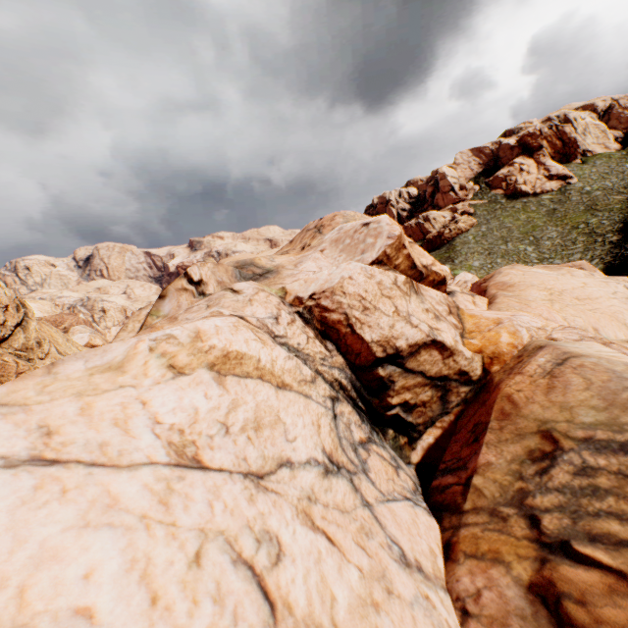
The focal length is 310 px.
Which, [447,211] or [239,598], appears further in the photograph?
[447,211]

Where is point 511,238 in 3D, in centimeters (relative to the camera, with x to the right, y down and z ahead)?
(3656, -1388, 5806)

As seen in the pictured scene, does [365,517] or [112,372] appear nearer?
[112,372]

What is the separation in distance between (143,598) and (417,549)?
6833 millimetres

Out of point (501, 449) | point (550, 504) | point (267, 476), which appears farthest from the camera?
point (501, 449)

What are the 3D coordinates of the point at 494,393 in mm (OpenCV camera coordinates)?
(6872, 3052, 11984)

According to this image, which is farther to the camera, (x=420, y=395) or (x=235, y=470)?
(x=420, y=395)

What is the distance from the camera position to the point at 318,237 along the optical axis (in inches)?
926

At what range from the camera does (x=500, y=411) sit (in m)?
11.0

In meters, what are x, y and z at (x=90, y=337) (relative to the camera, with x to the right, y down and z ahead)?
(-50.39, 5.20, 70.88)

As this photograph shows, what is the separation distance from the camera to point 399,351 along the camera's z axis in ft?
43.5

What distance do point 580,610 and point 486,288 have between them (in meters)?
21.4

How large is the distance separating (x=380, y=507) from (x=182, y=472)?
591 centimetres

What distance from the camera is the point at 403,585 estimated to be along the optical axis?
6883 mm

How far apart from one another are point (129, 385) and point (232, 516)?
12.7 ft

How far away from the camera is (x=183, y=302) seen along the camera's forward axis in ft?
55.2

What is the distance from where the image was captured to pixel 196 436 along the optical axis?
7.08 m

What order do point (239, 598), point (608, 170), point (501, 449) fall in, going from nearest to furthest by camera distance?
1. point (239, 598)
2. point (501, 449)
3. point (608, 170)

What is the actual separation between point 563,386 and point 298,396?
888cm

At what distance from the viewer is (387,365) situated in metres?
13.3

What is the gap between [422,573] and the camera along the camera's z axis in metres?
7.42

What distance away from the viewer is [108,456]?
5.46m

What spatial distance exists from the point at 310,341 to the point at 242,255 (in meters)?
24.7
